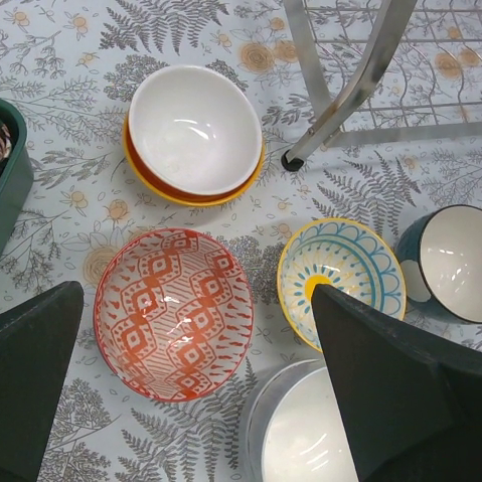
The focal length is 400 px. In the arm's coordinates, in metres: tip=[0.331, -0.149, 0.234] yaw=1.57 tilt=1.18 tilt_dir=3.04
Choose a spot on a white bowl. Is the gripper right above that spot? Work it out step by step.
White bowl: pixel (310, 432)
Spot straight below the gripper: (151, 327)
Offset right in the image ≈ 0.129 m
Offset up in the image ≈ -0.080 m
Image right, in the arm's axes = (cos(yaw), sin(yaw)) = (cos(1.57), sin(1.57)) = (0.001, 1.000)
Image up, in the arm's axes = (-sin(yaw), cos(yaw)) = (-1.000, 0.001)
Move = offset right × image right + offset up × image up = 0.129 × (0.001, 1.000) + (-0.080) × (-1.000, 0.001) = (0.080, 0.129) m
New position = tip + move = (0.331, -0.149) + (0.080, 0.129) = (0.411, -0.020) m
Distance to move = √(0.080² + 0.129²) = 0.152 m
Lined up (within 0.02 m)? 0.152 ≥ 0.02, so no
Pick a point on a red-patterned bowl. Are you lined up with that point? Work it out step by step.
Red-patterned bowl: pixel (173, 326)
Spot straight below the gripper: (151, 327)
Offset right in the image ≈ 0.018 m
Offset up in the image ≈ 0.002 m
Image right, in the arm's axes = (cos(yaw), sin(yaw)) = (cos(1.57), sin(1.57)) = (0.001, 1.000)
Image up, in the arm's axes = (-sin(yaw), cos(yaw)) = (-1.000, 0.001)
Move = offset right × image right + offset up × image up = 0.018 × (0.001, 1.000) + 0.002 × (-1.000, 0.001) = (-0.002, 0.018) m
New position = tip + move = (0.331, -0.149) + (-0.002, 0.018) = (0.329, -0.131) m
Distance to move = √((-0.002)² + 0.018²) = 0.018 m
Lined up (within 0.02 m)? 0.018 < 0.02, so yes
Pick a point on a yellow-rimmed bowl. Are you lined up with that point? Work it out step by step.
Yellow-rimmed bowl: pixel (339, 276)
Spot straight below the gripper: (151, 327)
Offset right in the image ≈ 0.185 m
Offset up in the image ≈ 0.055 m
Image right, in the arm's axes = (cos(yaw), sin(yaw)) = (cos(1.57), sin(1.57)) = (0.001, 1.000)
Image up, in the arm's axes = (-sin(yaw), cos(yaw)) = (-1.000, 0.001)
Move = offset right × image right + offset up × image up = 0.185 × (0.001, 1.000) + 0.055 × (-1.000, 0.001) = (-0.055, 0.185) m
New position = tip + move = (0.331, -0.149) + (-0.055, 0.185) = (0.276, 0.036) m
Distance to move = √((-0.055)² + 0.185²) = 0.193 m
Lined up (within 0.02 m)? 0.193 ≥ 0.02, so no
